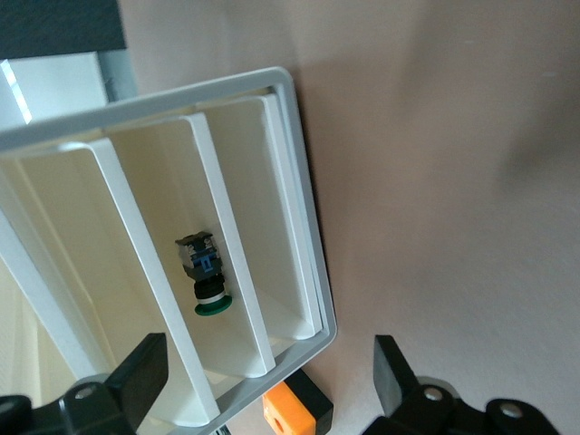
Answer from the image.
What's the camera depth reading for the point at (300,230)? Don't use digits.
three hundred twenty-seven millimetres

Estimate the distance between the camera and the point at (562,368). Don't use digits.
two hundred one millimetres

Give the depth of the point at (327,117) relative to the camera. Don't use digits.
two hundred eighty-one millimetres

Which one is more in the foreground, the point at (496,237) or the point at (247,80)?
the point at (496,237)

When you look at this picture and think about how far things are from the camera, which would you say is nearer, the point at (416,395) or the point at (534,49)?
the point at (416,395)

